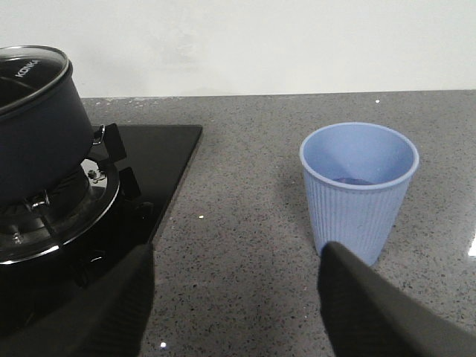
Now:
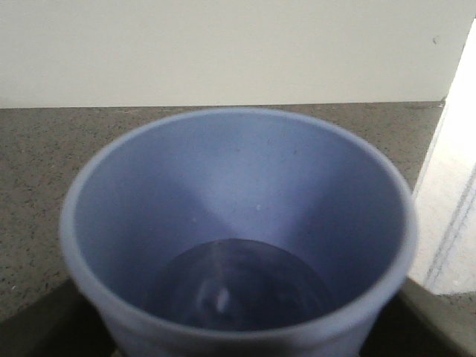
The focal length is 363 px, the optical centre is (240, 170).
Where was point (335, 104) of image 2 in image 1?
[438, 87]
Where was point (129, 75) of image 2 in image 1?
[286, 72]
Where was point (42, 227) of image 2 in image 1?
[254, 164]
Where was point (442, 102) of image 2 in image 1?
out of view
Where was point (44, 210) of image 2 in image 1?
[252, 156]
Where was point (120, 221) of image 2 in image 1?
[319, 156]
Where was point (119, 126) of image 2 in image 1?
[281, 107]
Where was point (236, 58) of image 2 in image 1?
[361, 57]
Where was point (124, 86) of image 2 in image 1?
[283, 79]
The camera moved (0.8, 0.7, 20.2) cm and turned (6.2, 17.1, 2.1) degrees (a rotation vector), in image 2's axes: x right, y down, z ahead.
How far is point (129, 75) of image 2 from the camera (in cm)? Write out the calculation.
Same point in image 1: (286, 72)
Lens distortion: small
With the camera's turn undone = (286, 72) rotated by (-6.2, -17.1, -2.1) degrees = (174, 113)
Parallax in x = 174 - 129 = 45 px
Pixels from centre = 174 - 240 = -66 px
Depth = (focal length × move right - pixels from centre × move ahead) / parallax = (363 × 0.8 - (-66) × 20.2) / 45 = (290.4 - (-1333.2)) / 45 = 1623.6 / 45 = 36.1 cm
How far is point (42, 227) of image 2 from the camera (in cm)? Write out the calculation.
Same point in image 1: (254, 164)
Lens distortion: small
With the camera's turn undone = (254, 164) rotated by (-6.2, -17.1, -2.1) degrees = (144, 206)
Parallax in x = 144 - 42 = 102 px
Pixels from centre = 144 - 240 = -96 px
Depth = (focal length × move right - pixels from centre × move ahead) / parallax = (363 × 0.8 - (-96) × 20.2) / 102 = (290.4 - (-1939.2)) / 102 = 2229.6 / 102 = 21.9 cm
